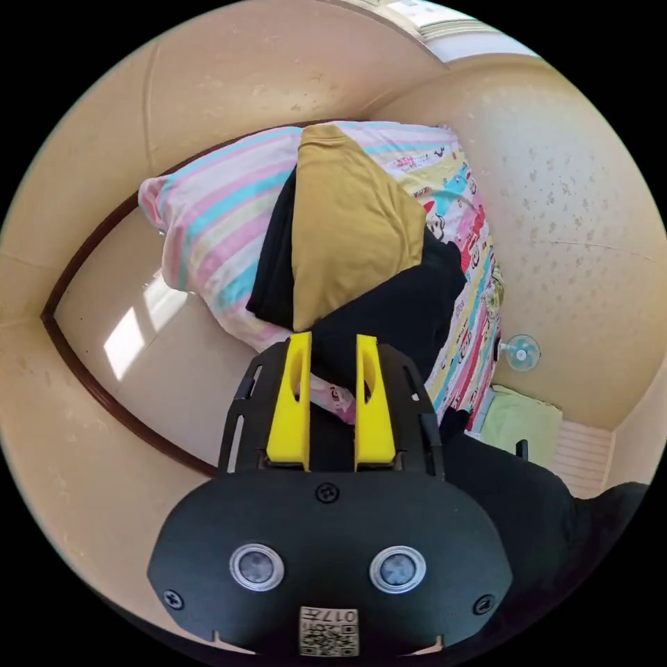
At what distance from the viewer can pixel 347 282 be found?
30.2 cm

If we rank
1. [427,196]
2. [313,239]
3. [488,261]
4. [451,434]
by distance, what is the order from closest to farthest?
[313,239]
[427,196]
[451,434]
[488,261]

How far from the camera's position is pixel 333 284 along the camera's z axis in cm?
29.2

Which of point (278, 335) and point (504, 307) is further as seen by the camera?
point (504, 307)

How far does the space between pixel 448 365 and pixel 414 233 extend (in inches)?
27.04

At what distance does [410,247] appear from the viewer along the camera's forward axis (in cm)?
36.0

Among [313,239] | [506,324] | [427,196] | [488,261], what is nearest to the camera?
[313,239]

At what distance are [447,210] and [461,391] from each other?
3.301 ft

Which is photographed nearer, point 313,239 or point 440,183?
point 313,239

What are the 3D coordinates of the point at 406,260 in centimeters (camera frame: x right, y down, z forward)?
(13.8, -15.9, 36.0)

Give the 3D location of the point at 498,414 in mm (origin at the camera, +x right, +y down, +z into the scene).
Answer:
(2094, 961, 1934)

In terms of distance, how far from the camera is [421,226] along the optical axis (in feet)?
1.18

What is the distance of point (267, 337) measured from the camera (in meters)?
0.30

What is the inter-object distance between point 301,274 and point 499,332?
2.20 m

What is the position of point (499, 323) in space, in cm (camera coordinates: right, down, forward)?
(162.5, -16.7, 157.3)

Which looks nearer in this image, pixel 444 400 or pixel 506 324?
pixel 444 400

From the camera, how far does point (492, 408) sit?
202.9 cm

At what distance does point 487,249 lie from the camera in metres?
1.10

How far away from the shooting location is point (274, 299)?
10.41 inches

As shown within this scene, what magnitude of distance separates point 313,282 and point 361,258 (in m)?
0.09

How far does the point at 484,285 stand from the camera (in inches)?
44.09

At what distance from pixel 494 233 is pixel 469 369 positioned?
1.11m

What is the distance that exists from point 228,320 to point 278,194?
219 millimetres
